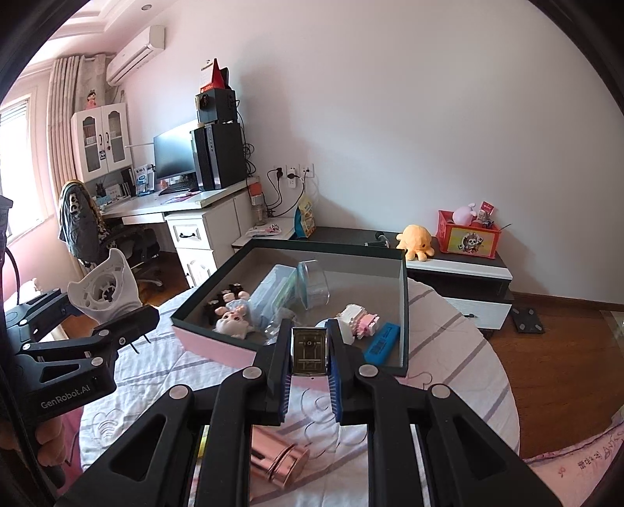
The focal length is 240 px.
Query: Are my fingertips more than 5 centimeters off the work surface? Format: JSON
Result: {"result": true}
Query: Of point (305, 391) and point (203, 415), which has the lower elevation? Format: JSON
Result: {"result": "point (305, 391)"}
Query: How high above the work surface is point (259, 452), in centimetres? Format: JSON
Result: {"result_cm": 3.6}
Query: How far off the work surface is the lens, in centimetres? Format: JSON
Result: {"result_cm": 23.2}
